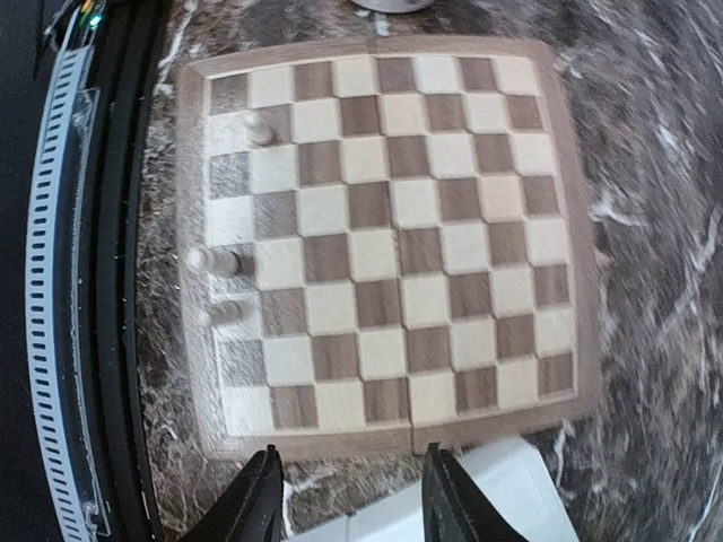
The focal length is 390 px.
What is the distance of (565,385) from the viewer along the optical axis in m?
0.233

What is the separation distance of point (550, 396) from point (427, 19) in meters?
0.304

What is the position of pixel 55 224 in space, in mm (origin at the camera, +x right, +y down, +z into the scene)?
(-249, -40, 260)

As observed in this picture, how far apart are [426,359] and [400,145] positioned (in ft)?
0.448

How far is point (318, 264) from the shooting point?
0.236 metres

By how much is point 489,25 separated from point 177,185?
0.280 metres

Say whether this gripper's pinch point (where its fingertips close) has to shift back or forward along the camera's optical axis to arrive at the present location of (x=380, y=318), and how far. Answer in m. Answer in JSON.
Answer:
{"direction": "forward", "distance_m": 0.141}

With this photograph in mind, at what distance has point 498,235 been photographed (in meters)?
0.236

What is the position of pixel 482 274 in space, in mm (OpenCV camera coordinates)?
(83, 2, 235)

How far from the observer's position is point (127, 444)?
0.842 ft

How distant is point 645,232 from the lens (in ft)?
0.856

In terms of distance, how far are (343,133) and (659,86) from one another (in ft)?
1.057

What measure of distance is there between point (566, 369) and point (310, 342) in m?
0.175

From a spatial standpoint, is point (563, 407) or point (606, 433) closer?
point (563, 407)

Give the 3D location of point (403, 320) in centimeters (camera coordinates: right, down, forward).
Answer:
(3.2, 3.0, 23.5)

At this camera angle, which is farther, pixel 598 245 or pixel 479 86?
pixel 598 245

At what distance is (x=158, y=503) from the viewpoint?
255mm

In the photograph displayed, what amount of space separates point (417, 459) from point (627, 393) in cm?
18.6

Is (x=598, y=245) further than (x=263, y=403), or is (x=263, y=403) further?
(x=598, y=245)

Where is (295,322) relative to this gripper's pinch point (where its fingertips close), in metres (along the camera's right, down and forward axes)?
(-0.035, -0.021, 0.142)

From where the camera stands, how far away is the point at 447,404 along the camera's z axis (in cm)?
23.3

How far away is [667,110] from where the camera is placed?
0.869ft

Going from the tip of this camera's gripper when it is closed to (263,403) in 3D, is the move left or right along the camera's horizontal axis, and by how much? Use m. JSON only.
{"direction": "left", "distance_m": 0.056}

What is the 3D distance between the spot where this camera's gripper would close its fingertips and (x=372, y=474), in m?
0.189

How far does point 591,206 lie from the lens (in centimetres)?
26.2
